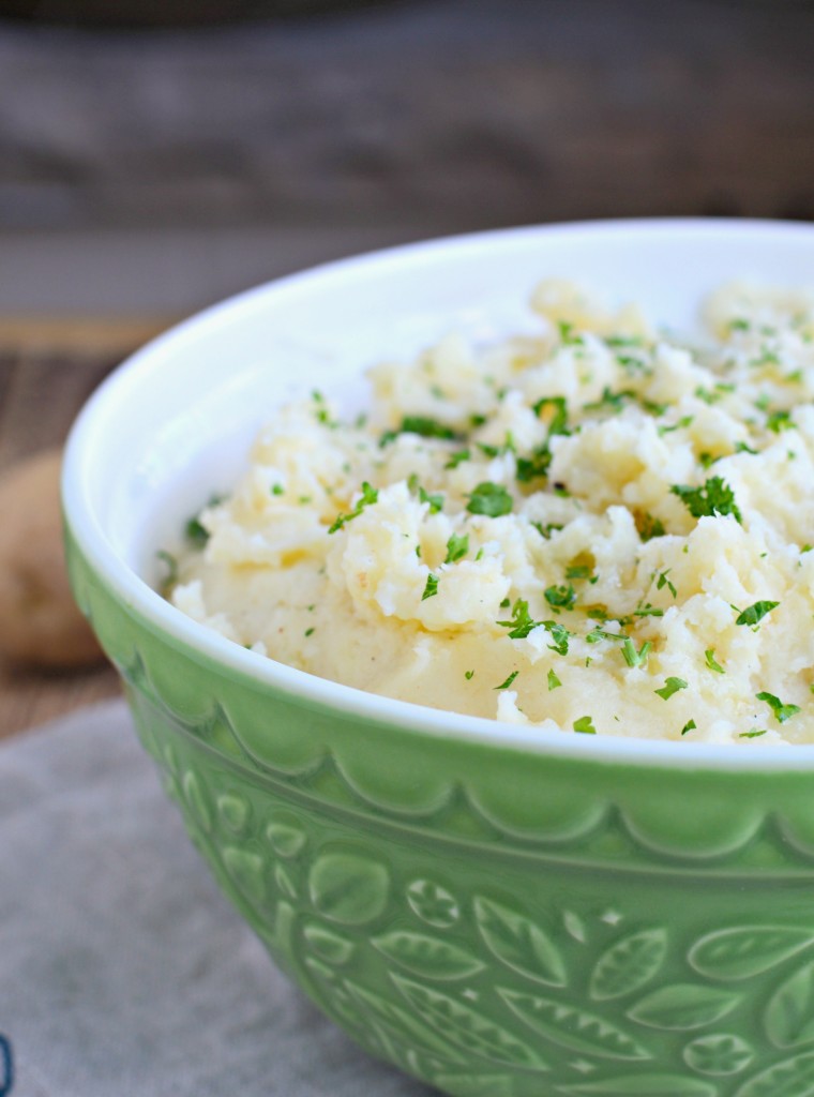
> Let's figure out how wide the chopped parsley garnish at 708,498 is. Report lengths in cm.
0.7 cm.
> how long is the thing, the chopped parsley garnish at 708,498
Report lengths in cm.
1.1 cm.
